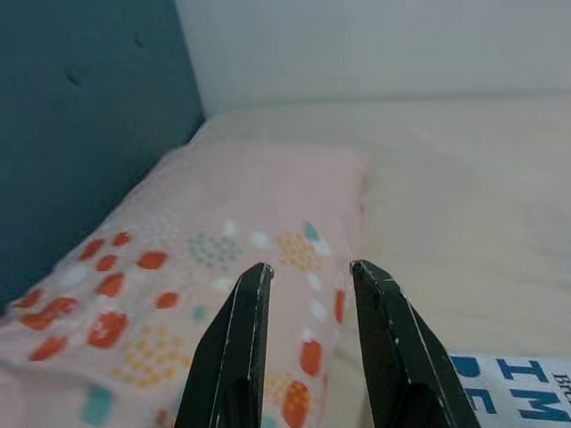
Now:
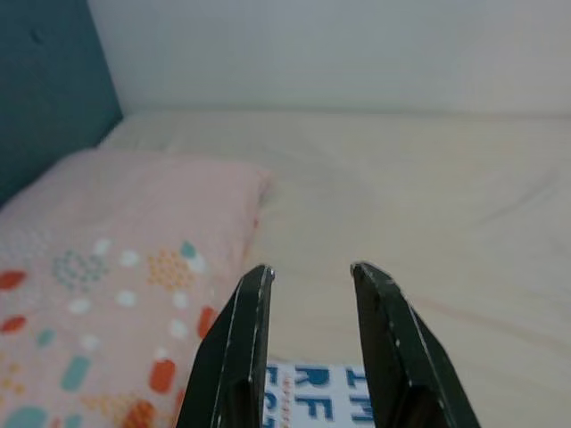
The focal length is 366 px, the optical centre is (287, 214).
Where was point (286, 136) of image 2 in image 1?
[374, 125]
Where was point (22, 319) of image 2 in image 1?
[175, 295]
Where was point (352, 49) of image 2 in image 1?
[441, 30]
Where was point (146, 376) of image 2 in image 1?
[297, 357]
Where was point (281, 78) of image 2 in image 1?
[364, 66]
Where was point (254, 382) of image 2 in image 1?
on the gripper
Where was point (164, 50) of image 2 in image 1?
[248, 47]
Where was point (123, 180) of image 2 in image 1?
[234, 168]
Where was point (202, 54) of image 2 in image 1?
[285, 49]
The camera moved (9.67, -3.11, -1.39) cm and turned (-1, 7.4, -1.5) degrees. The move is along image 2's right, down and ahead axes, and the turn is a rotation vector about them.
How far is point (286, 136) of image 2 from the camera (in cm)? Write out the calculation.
In image 1: (374, 125)
Lens distortion: small
Corrected for the turn = (374, 125) rotated by (1, -7.4, 1.5) degrees = (328, 122)
Disparity in x = 328 - 286 = 42 px
Pixels from centre = 328 - 287 = 41 px
Depth = (focal length * move right - pixels from centre * move ahead) / disparity = (366 * 9.67 - 41 * (-1.39)) / 42 = (3539.22 - (-56.99)) / 42 = 3596.21 / 42 = 85.6 cm
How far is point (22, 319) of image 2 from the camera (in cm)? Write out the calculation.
In image 1: (175, 295)
Lens distortion: small
Corrected for the turn = (175, 295) rotated by (1, -7.4, 1.5) degrees = (119, 288)
Disparity in x = 119 - 22 = 97 px
Pixels from centre = 119 - 287 = -168 px
Depth = (focal length * move right - pixels from centre * move ahead) / disparity = (366 * 9.67 - (-168) * (-1.39)) / 97 = (3539.22 - 233.52) / 97 = 3305.7 / 97 = 34.1 cm
